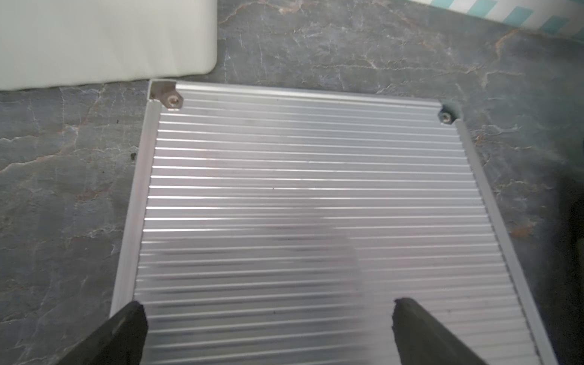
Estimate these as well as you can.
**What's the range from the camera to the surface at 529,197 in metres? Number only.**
0.259

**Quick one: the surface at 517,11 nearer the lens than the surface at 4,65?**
No

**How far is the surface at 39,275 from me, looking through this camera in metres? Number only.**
0.142

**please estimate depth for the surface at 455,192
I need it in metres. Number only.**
0.220

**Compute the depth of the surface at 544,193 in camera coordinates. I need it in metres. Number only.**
0.266

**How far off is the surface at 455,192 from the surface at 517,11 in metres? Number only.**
0.364

